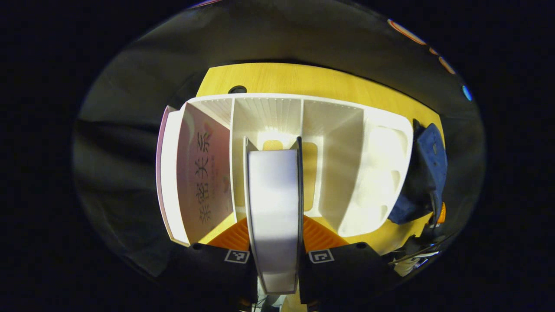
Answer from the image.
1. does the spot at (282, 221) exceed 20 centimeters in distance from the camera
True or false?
false
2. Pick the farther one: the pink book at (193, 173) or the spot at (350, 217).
the spot at (350, 217)
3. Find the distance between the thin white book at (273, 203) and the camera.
9.1 centimeters
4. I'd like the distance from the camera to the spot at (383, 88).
33.0 centimeters
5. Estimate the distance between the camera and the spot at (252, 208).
9.1 centimeters
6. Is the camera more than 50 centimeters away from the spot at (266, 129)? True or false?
false
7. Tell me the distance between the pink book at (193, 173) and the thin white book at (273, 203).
8.8 centimeters
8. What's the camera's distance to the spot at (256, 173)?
9.5 centimeters
